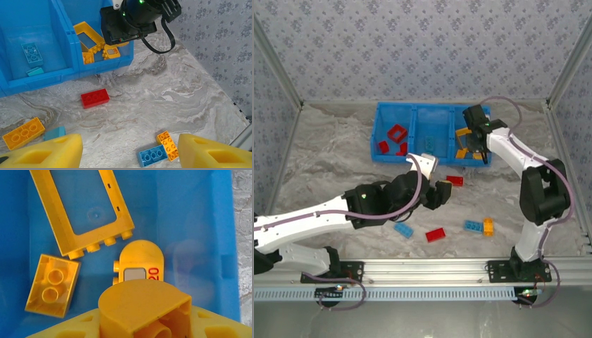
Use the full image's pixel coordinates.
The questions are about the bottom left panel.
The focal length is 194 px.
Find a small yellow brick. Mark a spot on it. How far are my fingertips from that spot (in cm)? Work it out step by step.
Where the fingertips would meet: at (144, 317), depth ≈ 9.3 cm
Small yellow brick: at (52, 285), depth ≈ 16.4 cm
Forward = object depth − fingertip depth = 16.4 − 9.3 = 7.1 cm
Right of the fingertips ≈ -7.7 cm
Down from the fingertips ≈ -0.1 cm
Straight-line distance = √(forward² + right² + down²) = √(7.1² + (-7.7)² + (-0.1)²) = 10.5 cm
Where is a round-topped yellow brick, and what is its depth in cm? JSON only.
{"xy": [131, 306], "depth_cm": 7.1}
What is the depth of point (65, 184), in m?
0.186
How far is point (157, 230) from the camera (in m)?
0.200
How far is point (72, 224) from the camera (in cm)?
18.5
